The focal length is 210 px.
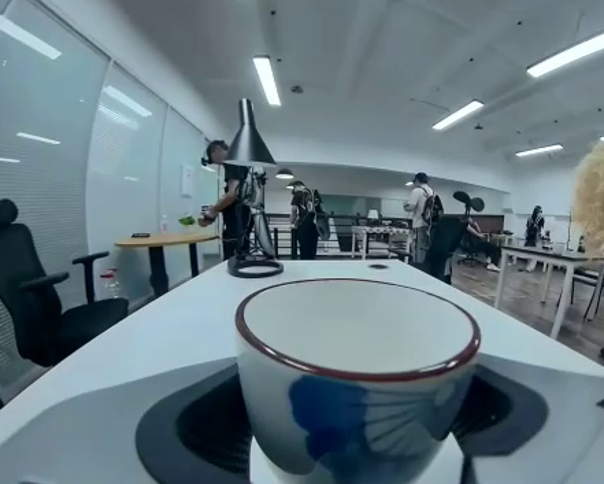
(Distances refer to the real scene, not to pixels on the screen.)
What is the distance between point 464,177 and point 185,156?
6.49 metres

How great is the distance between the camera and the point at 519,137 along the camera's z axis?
3163 millimetres

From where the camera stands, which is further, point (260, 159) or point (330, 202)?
point (330, 202)

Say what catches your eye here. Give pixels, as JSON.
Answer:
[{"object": "glass partition", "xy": [58, 180]}]

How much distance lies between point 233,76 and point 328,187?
133.17 inches

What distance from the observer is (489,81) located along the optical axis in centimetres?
223.6

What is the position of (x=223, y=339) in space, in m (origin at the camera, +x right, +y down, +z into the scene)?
(-0.104, 0.122, 0.250)

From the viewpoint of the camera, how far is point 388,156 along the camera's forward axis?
464.0 centimetres

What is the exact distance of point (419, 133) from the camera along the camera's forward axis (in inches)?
171.55

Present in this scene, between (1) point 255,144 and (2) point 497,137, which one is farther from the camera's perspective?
(2) point 497,137

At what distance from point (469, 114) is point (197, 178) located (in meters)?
5.74

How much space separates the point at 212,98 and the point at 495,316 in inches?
190.13

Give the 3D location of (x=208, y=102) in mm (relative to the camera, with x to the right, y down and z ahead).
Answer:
(-1803, -2547, 3417)

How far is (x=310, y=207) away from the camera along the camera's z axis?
331.5 cm

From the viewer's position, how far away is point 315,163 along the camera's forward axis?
189.23 inches

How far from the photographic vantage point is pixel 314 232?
3.52 m

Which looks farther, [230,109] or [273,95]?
[230,109]

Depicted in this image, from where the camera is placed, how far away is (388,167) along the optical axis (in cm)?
470.8
